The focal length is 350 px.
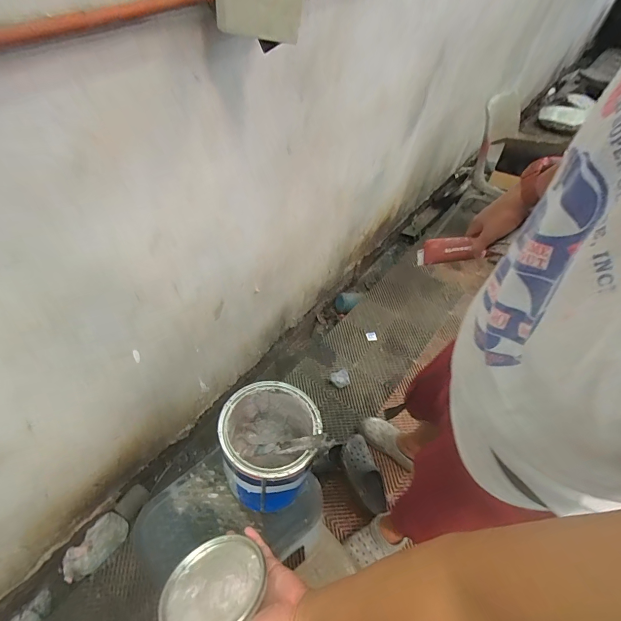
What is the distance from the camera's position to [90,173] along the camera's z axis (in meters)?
0.619

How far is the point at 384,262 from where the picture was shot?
2.506 meters

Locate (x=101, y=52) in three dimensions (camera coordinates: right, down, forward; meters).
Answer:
(-0.317, -0.387, 0.544)

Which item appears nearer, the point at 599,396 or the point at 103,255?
the point at 599,396

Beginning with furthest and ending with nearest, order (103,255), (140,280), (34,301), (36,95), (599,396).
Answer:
(140,280) > (103,255) > (34,301) > (36,95) > (599,396)

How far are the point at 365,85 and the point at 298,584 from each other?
53.49 inches

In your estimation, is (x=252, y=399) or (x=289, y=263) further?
(x=289, y=263)

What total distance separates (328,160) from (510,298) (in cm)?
110.6

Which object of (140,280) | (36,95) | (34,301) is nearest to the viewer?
(36,95)

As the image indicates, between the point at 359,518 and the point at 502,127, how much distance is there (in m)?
1.956

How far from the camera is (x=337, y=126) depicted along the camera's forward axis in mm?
1250

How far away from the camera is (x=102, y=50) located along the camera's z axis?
544mm

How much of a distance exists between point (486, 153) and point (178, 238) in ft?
5.689

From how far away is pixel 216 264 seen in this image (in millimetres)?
1036

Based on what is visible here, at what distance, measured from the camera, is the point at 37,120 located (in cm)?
51.7

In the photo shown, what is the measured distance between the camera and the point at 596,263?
0.233 meters

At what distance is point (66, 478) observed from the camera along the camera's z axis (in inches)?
36.49

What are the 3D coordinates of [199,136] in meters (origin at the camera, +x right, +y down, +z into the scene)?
(-0.250, -0.381, 0.803)

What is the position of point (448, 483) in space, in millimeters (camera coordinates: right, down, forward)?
(267, 340, 692)

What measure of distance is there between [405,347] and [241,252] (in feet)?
3.198

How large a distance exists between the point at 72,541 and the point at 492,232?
154.1cm

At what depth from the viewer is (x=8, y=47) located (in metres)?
0.434

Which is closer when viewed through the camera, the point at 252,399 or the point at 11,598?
the point at 252,399
